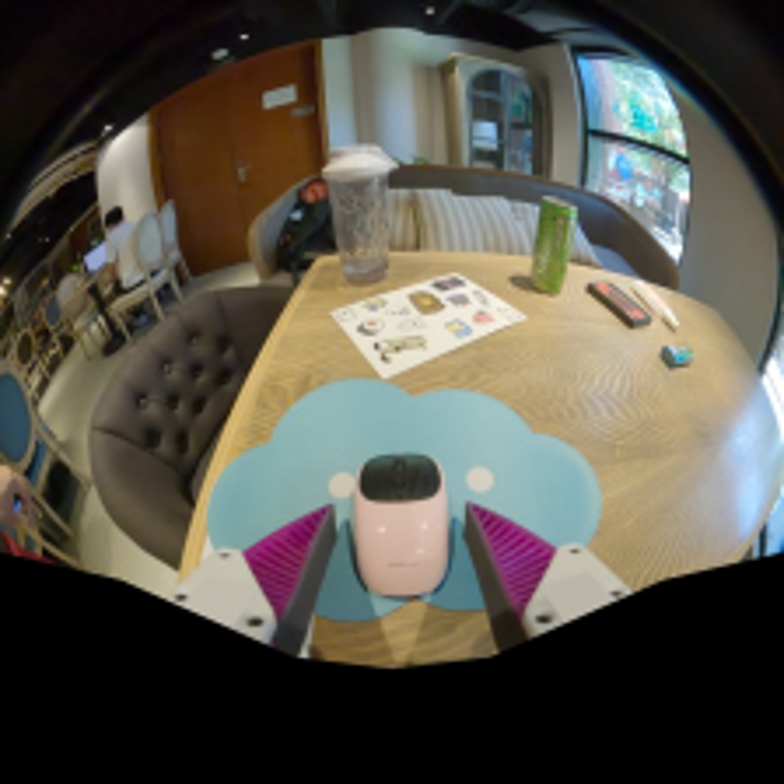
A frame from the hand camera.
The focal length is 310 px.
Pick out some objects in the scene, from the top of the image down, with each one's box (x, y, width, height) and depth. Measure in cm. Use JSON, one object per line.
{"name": "clear plastic pitcher", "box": [322, 144, 74, 140], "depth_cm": 32.4}
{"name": "striped cushion", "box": [388, 189, 32, 63], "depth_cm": 110.1}
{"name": "striped cushion", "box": [413, 189, 112, 67], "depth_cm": 103.6}
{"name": "green can", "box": [532, 196, 46, 98], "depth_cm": 33.0}
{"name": "white chair", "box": [158, 200, 34, 84], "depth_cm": 196.1}
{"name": "striped cushion", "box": [511, 203, 91, 67], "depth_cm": 109.6}
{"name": "white sticker sheet", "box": [332, 273, 193, 105], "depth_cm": 35.9}
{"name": "brown tufted armchair", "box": [91, 287, 199, 280], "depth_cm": 45.9}
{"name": "blue cloud-shaped placemat", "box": [206, 378, 396, 242], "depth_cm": 23.4}

